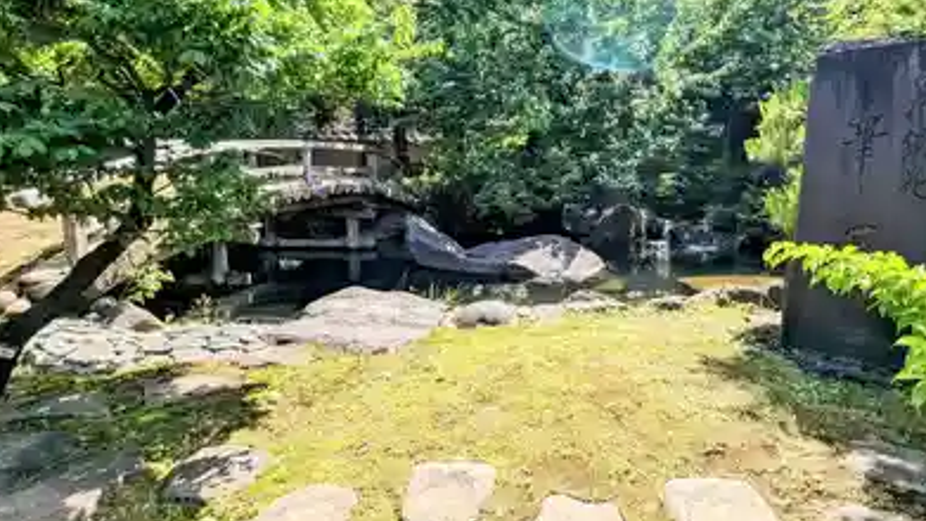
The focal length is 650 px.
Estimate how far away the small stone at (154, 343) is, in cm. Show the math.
Edges: (140, 343), (170, 343)
True size ≈ 23.8 cm
Apparent size = 170 - 140 = 30 px
Distance = focal length × true size / apparent size = 650 × 23.8 / 30 = 515.7 cm
